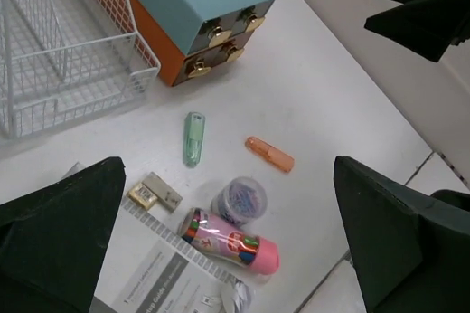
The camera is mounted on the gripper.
Query: is the robot's gripper to the right of the orange clip at (280, 160)? Return JSON.
Result: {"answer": false}
Query: Picture the gripper moving 0.5 meters forward the way it points: would its fingertips end up past the orange clip at (280, 160)? Return JSON.
Result: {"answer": true}
